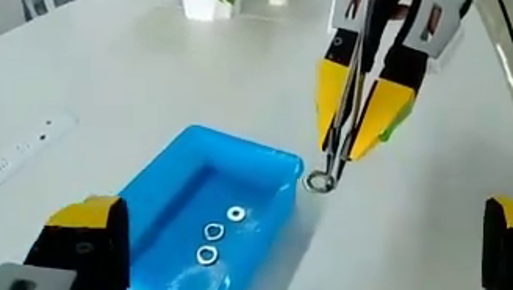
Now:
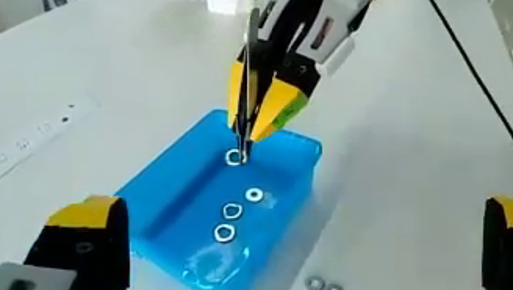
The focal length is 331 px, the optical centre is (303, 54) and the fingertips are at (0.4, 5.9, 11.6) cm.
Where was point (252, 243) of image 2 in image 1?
[235, 267]
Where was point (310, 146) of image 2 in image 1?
[290, 161]
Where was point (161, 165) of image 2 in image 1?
[138, 186]
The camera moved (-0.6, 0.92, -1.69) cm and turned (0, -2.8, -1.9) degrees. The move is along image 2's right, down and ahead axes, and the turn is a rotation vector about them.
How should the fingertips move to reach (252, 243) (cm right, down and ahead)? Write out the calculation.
Same point in image 1: (235, 267)
Lens distortion: too large to triangulate
Depth by eye ≈ 19.2 cm
Right of the camera ≈ -3.3 cm
Down from the camera ≈ 12.5 cm
Offset = (right, down, depth) - fingertips = (-3.3, 12.5, 19.2) - (0.4, 5.9, 11.6) = (-3.7, 6.6, 7.6) cm
Between the fingers? no
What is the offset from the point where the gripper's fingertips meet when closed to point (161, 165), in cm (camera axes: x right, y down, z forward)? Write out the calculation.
Same point in image 1: (138, 186)
Lens distortion: too large to triangulate
Depth by eye ≈ 26.0 cm
Right of the camera ≈ -12.4 cm
Down from the camera ≈ 9.7 cm
Offset = (right, down, depth) - fingertips = (-12.4, 9.7, 26.0) - (0.4, 5.9, 11.6) = (-12.8, 3.8, 14.4) cm
Between the fingers? no
